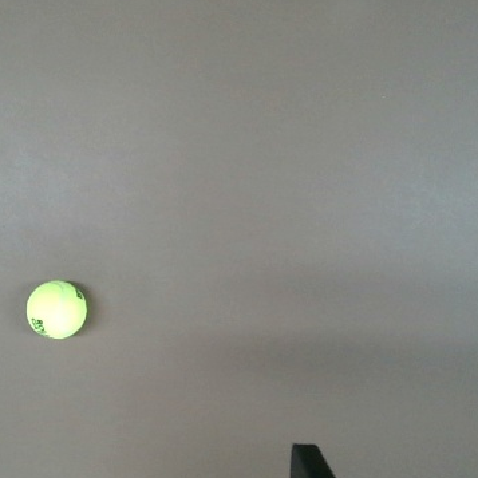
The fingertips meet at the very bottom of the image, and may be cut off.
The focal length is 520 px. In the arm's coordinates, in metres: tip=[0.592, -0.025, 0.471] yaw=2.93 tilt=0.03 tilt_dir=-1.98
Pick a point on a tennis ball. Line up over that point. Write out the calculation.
Tennis ball: at (56, 308)
Going straight down, the gripper lands at: (160, 305)
Offset right in the picture ≈ -0.117 m
Offset up in the picture ≈ 0.005 m
Picture right, in the arm's axes = (cos(yaw), sin(yaw)) = (cos(2.93), sin(2.93)) = (-0.978, 0.210)
Picture up, in the arm's axes = (-sin(yaw), cos(yaw)) = (-0.210, -0.978)
Move = offset right × picture right + offset up × picture up = -0.117 × (-0.978, 0.210) + 0.005 × (-0.210, -0.978) = (0.113, -0.029) m
Goal = tip + move = (0.592, -0.025) + (0.113, -0.029) = (0.705, -0.054) m
Length of the move = √(0.113² + (-0.029)²) = 0.117 m
Lined up before the move (within 0.02 m)? 0.117 ≥ 0.02, so no
